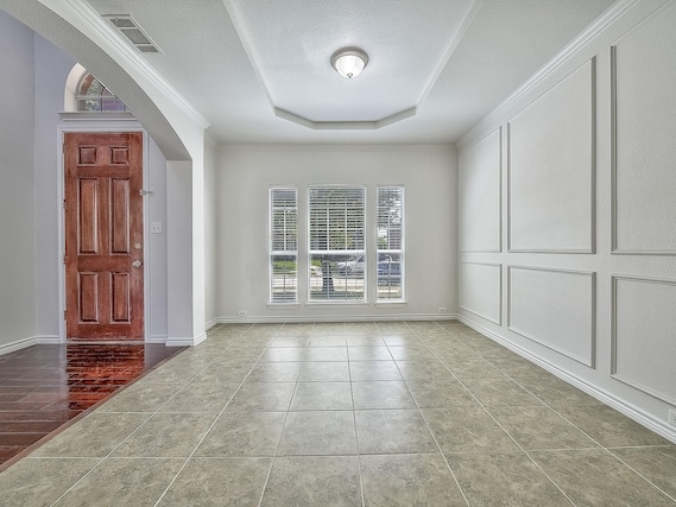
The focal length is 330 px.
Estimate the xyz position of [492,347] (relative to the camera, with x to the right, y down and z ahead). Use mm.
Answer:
(1803, 1096, 3789)

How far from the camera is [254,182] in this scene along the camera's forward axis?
5.10 metres

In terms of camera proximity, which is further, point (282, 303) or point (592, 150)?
point (282, 303)

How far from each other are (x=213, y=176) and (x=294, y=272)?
1897 millimetres

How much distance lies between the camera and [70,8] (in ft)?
7.14

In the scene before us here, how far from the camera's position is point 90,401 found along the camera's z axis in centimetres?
253

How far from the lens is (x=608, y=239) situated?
2356 millimetres

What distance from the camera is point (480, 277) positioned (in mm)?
4435

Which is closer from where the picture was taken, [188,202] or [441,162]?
[188,202]

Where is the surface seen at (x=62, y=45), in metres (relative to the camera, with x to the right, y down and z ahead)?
(-2.02, -1.52, 2.41)

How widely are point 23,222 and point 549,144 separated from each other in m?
5.83

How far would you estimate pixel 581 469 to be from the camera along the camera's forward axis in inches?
65.6

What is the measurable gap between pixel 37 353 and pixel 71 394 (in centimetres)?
166

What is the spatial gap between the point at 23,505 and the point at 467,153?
5.36 metres

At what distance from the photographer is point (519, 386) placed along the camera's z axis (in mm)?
2700

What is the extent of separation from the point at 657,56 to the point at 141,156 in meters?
4.96

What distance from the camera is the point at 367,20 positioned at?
250 cm

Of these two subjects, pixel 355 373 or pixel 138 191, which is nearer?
pixel 355 373

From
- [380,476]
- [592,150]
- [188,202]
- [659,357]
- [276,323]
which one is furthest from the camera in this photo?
[276,323]

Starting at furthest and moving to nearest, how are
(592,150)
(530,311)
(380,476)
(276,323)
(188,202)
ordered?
(276,323) → (188,202) → (530,311) → (592,150) → (380,476)

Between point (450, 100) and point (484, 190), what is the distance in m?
1.29

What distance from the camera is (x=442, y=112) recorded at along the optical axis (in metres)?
3.99

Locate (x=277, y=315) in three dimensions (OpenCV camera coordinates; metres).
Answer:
(-0.95, 0.97, 5.13)
